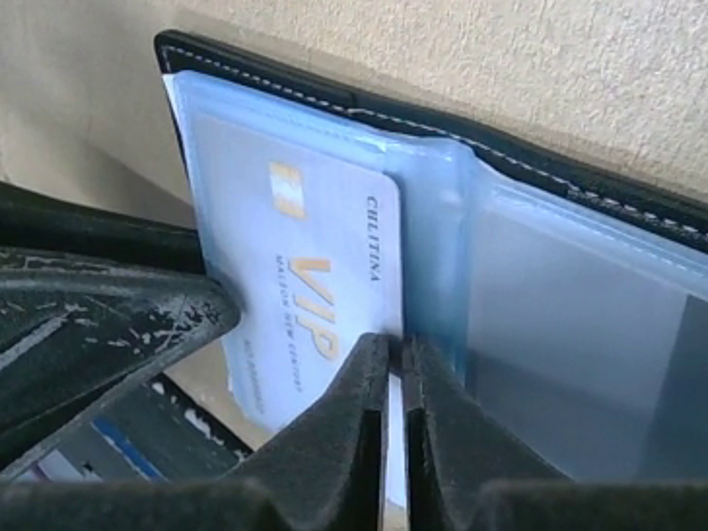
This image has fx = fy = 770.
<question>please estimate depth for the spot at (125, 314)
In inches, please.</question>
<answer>Roughly 6.6 in.</answer>
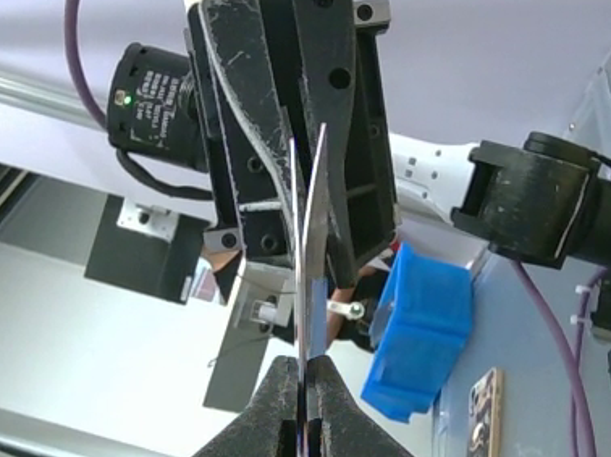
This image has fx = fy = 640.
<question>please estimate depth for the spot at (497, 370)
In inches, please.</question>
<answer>Roughly 27.9 in.</answer>
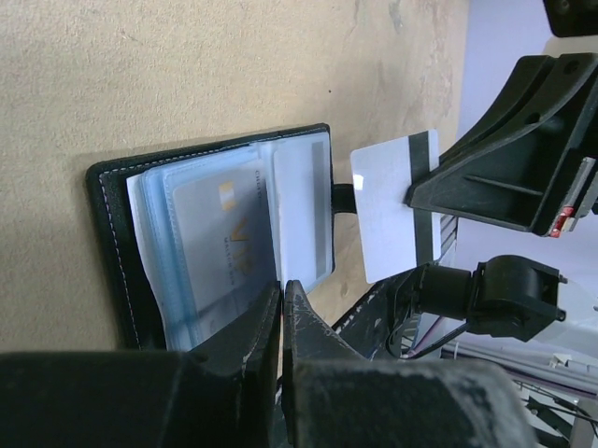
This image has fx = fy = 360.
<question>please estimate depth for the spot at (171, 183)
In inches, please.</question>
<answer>Roughly 4.9 in.</answer>
